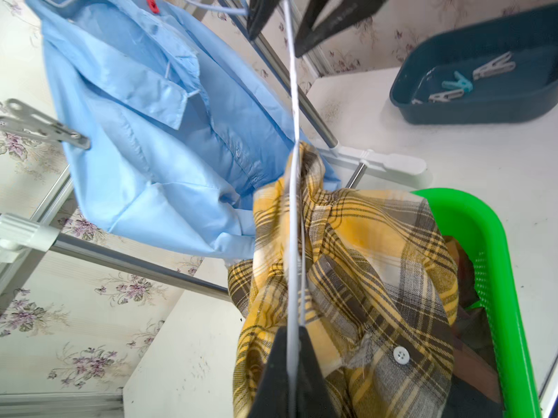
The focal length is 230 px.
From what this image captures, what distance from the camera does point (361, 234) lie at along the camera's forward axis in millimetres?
272

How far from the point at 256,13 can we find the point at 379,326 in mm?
257

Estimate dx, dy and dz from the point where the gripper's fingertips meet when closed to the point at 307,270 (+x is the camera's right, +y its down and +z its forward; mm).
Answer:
(27, 15, 163)

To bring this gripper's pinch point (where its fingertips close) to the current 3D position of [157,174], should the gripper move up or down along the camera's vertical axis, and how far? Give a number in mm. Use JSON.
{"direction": "up", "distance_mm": 82}

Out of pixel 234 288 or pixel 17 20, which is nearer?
pixel 234 288

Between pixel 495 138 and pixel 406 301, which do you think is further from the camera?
pixel 495 138

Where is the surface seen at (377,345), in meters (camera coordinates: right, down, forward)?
(0.089, 0.115, 0.207)

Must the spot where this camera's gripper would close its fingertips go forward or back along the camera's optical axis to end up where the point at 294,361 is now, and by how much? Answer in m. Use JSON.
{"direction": "back", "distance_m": 0.020}

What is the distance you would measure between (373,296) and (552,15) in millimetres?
475

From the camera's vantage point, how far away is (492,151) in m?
0.342

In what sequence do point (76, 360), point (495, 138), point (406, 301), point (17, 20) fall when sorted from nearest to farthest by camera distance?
point (406, 301) → point (495, 138) → point (17, 20) → point (76, 360)

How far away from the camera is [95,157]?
22.8cm

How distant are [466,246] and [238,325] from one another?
0.462 m

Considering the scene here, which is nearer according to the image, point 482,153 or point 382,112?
point 482,153

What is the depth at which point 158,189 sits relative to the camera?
0.238 meters

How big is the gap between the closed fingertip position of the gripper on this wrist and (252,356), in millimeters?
144

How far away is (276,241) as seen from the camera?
0.301 meters

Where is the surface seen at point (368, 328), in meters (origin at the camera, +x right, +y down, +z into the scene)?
(0.084, 0.104, 0.214)

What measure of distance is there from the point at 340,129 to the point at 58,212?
2.253 feet

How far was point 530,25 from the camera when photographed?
1.112 ft

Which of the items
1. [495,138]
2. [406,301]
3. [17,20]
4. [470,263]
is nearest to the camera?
[406,301]

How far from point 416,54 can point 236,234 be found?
48.8 centimetres

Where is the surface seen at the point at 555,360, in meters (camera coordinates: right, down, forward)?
(0.291, 0.149, 0.231)

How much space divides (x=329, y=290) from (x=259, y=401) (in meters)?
0.190

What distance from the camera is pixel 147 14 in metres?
0.295

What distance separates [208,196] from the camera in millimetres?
270

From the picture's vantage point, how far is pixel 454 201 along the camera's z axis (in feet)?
0.867
